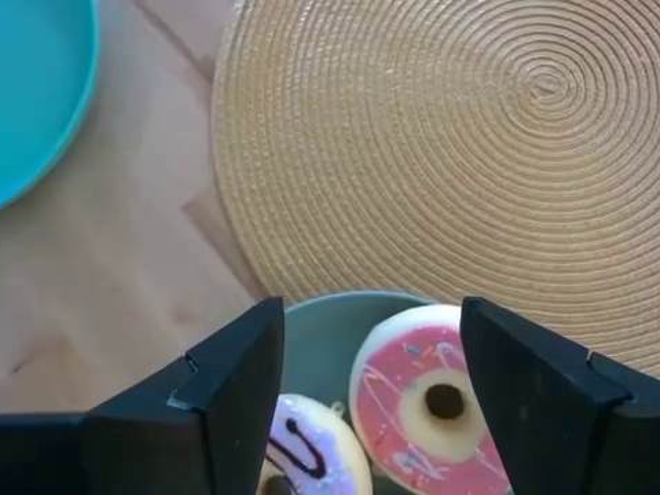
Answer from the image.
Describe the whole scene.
A round tan woven placemat lies on a light wooden surface, with part of a bright turquoise dish at the upper left. At the bottom, a grey-blue plate or bowl holds a pink donut and a purple and white one. The dark fingers of a gripper reach in from the lower corners.
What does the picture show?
A dark two-fingered gripper is over a plate or bowl holding two decorated donuts, next to a round woven placemat.
Please tell me the depth of the grey-blue plate at pixel (330, 323) as seen from the camera. Use mm. Roughly is fine.
About 215 millimetres
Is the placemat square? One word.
No
please estimate depth for pixel (521, 420)
Use mm. Roughly is fine.
About 80 millimetres
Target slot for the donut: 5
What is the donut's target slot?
The donut's target slot is 5.
